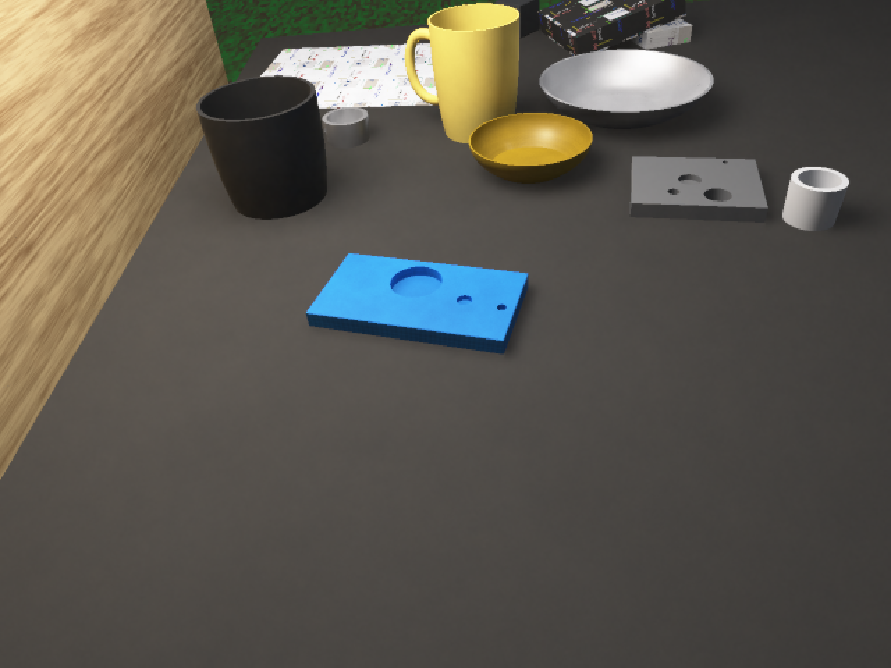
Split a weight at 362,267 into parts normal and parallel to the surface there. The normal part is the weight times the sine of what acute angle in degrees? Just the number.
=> 90
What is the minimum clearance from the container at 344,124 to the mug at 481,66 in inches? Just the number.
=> 2.1
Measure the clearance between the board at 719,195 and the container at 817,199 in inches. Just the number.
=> 0.5
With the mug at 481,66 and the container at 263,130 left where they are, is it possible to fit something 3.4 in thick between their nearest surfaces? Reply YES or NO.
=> YES
